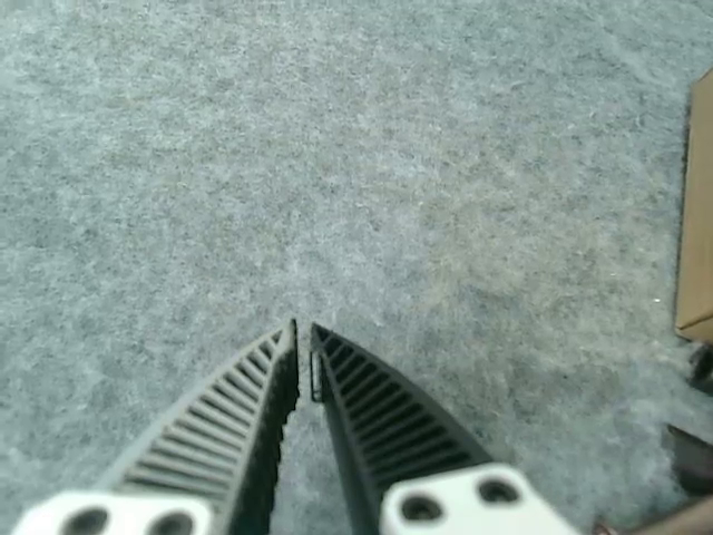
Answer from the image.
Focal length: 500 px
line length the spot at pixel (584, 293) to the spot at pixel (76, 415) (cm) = 19.1
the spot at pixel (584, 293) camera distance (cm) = 20.3
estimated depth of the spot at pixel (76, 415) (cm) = 16.3
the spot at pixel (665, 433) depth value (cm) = 17.8
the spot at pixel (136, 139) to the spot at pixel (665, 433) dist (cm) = 24.0
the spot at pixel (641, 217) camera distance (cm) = 22.7
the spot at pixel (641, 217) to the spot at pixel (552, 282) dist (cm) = 6.1
